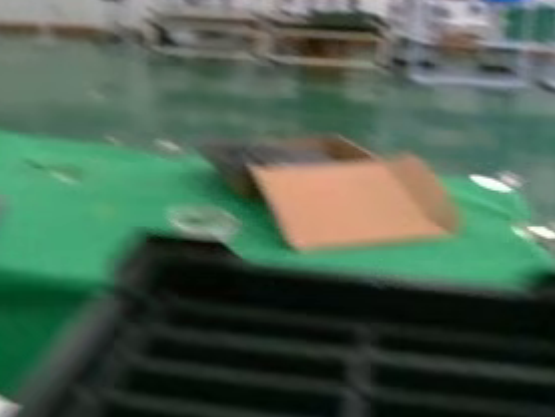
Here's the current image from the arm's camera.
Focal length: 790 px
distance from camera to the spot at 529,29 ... 6.07 meters
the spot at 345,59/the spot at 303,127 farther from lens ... the spot at 345,59
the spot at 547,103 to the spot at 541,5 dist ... 0.79 meters
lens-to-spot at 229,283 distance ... 0.54 meters
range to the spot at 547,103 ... 5.84 meters
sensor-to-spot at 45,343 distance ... 0.95 meters
